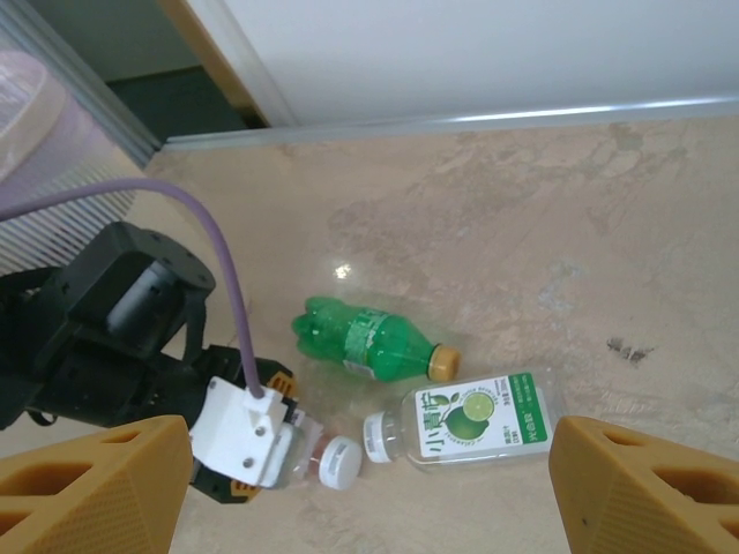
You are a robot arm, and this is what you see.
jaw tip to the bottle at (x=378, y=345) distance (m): 0.295
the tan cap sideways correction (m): 0.061 right
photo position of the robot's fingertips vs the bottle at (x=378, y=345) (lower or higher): lower
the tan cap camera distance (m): 0.374
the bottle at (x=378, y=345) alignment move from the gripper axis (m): 0.006 right; 0.156 down
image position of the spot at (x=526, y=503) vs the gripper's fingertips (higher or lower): lower
